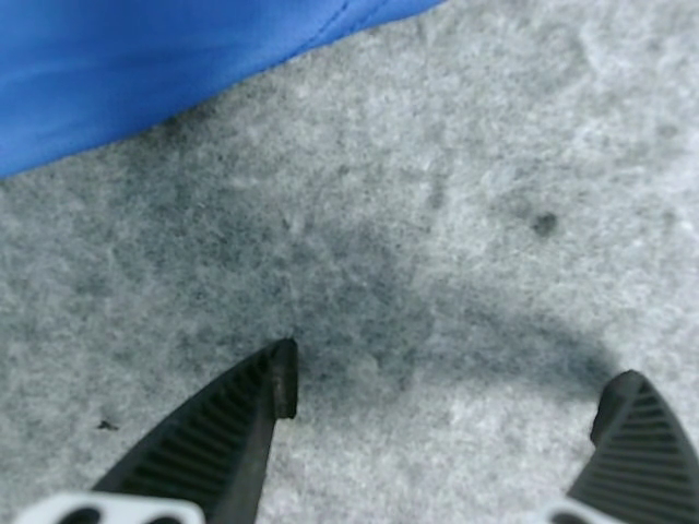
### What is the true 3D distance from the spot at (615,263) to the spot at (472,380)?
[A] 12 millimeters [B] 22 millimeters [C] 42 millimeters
[C]

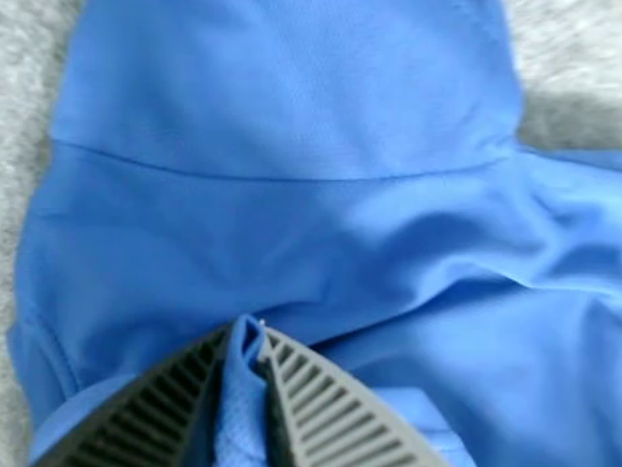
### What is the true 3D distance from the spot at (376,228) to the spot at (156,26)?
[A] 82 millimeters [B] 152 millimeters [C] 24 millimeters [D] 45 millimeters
[A]

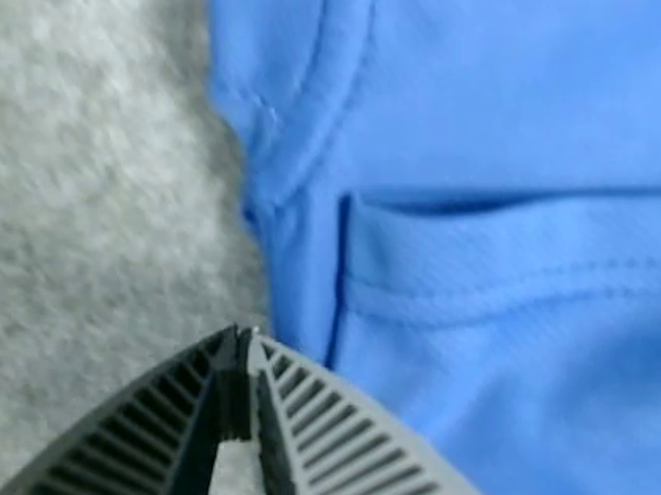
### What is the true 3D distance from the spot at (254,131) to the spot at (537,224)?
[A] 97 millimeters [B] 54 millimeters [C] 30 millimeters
[B]

